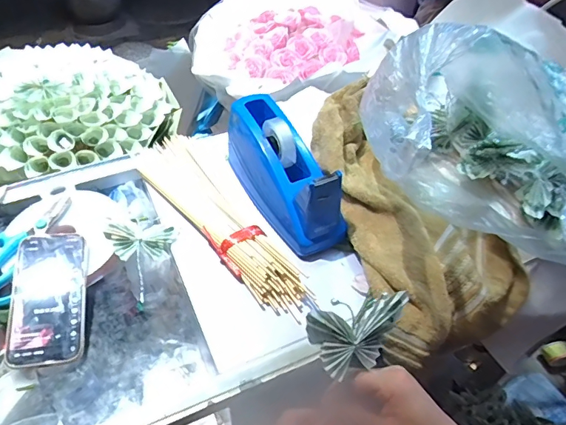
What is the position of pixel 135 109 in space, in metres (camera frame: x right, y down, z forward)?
(-0.298, -0.207, 0.866)

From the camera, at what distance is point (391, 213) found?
1.727 ft

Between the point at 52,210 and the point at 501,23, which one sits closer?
the point at 52,210

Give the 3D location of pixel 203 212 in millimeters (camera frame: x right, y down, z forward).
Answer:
(-103, 0, 559)

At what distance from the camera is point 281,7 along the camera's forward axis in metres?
1.128

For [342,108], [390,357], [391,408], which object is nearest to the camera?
[391,408]

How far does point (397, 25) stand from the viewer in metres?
0.782

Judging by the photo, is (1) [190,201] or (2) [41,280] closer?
(2) [41,280]

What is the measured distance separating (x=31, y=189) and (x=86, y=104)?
11.84 inches

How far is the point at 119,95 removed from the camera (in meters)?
0.874

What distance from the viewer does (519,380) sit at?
1161 millimetres

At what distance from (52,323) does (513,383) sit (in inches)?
44.94

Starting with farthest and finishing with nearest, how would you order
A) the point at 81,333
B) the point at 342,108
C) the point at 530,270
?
the point at 342,108, the point at 530,270, the point at 81,333

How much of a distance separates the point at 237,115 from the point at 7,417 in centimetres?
45.2

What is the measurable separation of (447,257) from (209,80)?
2.084 ft

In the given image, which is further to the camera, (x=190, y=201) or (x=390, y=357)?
(x=190, y=201)

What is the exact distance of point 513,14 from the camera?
0.745m

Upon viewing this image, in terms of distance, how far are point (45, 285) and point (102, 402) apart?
141mm

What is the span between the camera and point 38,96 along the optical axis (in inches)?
31.74

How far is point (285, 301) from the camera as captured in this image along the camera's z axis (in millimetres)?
489

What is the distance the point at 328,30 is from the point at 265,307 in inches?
28.58

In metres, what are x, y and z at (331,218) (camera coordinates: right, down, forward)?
(0.058, 0.007, 0.527)

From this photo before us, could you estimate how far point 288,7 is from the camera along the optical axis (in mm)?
1117
